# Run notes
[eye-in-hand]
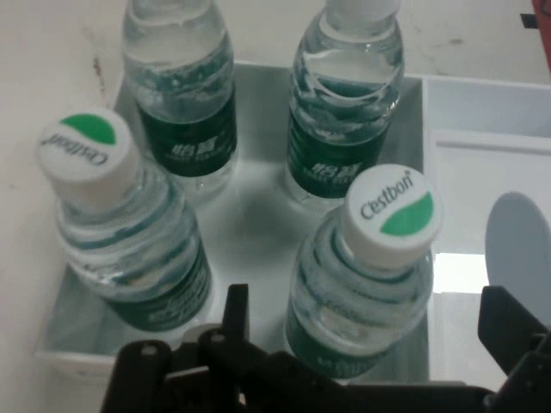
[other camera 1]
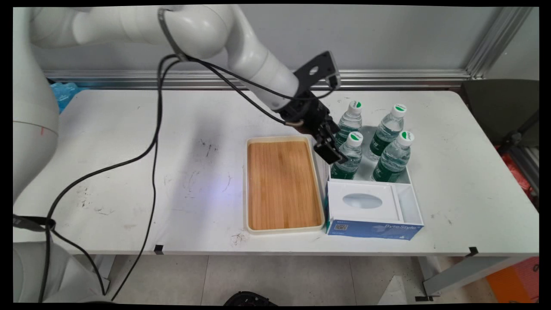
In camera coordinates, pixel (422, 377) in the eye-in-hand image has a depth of 257 millimetres.
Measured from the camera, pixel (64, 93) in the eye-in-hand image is 429 millimetres away.
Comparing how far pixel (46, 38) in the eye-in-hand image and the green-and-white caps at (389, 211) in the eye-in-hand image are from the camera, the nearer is the green-and-white caps at (389, 211) in the eye-in-hand image.
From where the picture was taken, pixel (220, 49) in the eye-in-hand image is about 269 millimetres away.
